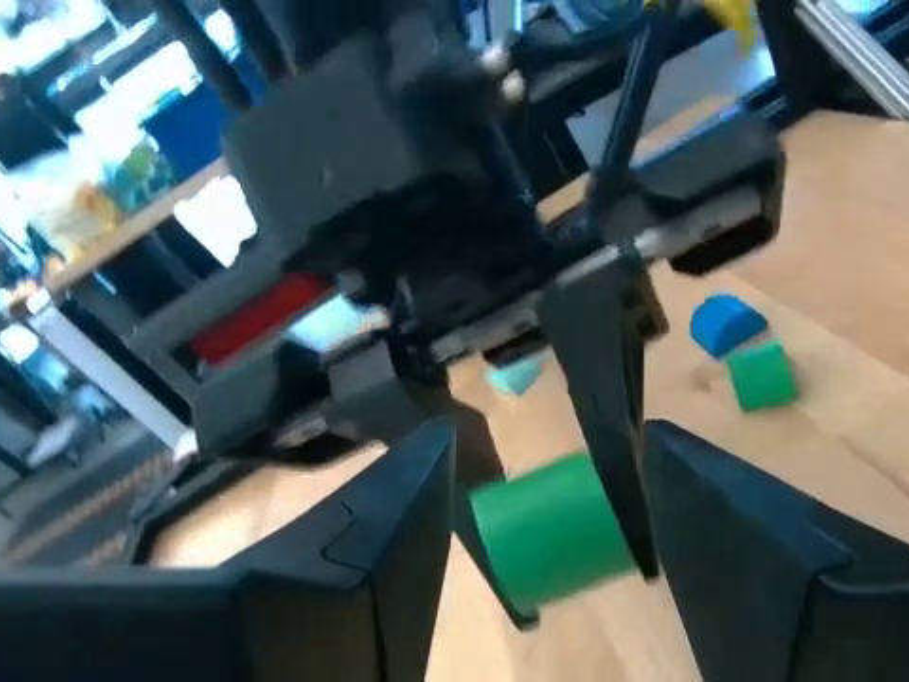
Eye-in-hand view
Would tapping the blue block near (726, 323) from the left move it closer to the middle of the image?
No.

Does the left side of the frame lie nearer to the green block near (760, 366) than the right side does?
No.

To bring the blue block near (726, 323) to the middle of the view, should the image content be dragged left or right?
Left.

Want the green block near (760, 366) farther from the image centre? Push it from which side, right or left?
Left.

